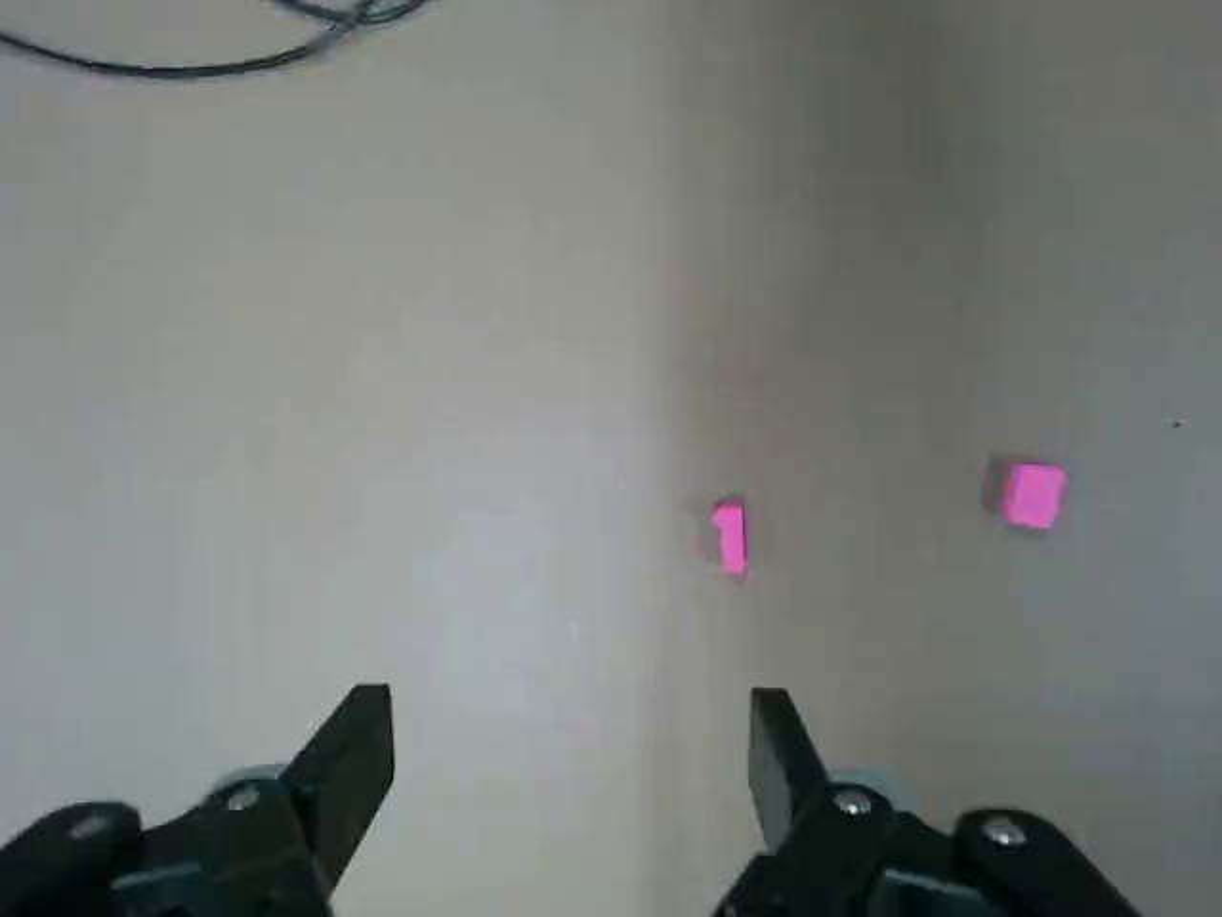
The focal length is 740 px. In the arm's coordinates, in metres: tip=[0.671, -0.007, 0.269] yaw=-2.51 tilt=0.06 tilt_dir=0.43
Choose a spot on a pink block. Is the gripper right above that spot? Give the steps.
Pink block: pixel (1033, 491)
Going straight down, the gripper lands at: (634, 502)
Gap right in the image ≈ 0.214 m
Gap up in the image ≈ 0.010 m
Image right, in the arm's axes = (cos(yaw), sin(yaw)) = (cos(-2.51), sin(-2.51)) = (-0.807, -0.590)
Image up, in the arm's axes = (-sin(yaw), cos(yaw)) = (0.590, -0.807)
Move = gap right · image right + gap up · image up = 0.214 · (-0.807, -0.590) + 0.010 · (0.590, -0.807) = (-0.167, -0.134) m
Target = tip + move = (0.671, -0.007) + (-0.167, -0.134) = (0.504, -0.141) m
Length of the move = √((-0.167)² + (-0.134)²) = 0.214 m
Lined up (within 0.02 m)? 0.214 ≥ 0.02, so no
